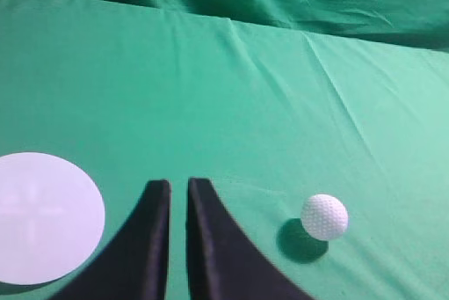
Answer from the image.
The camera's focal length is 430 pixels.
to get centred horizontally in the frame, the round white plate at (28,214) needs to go right.
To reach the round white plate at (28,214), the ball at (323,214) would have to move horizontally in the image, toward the left.
